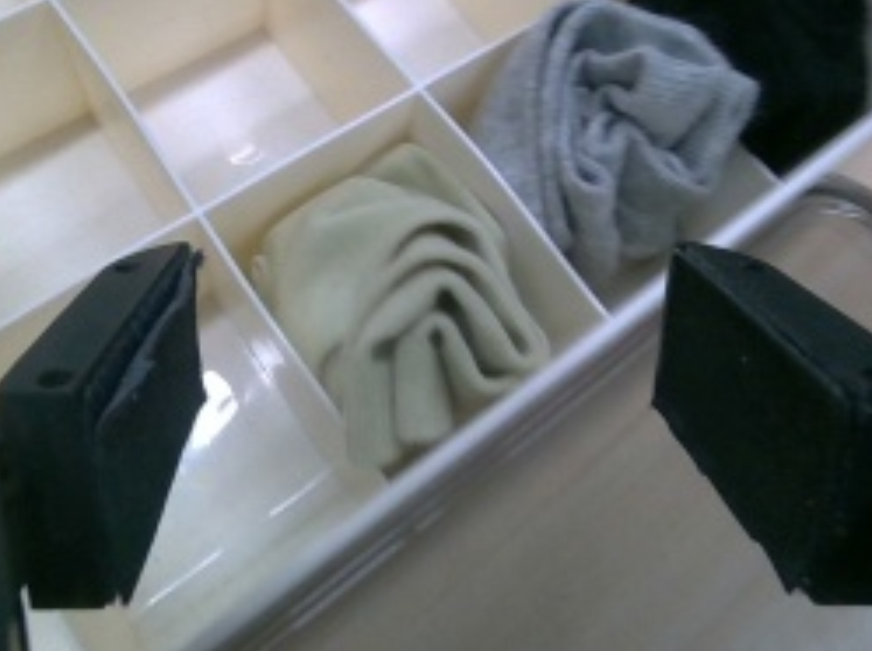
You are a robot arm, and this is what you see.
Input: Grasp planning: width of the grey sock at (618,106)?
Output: 50 millimeters
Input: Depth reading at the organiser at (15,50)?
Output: 174 millimeters
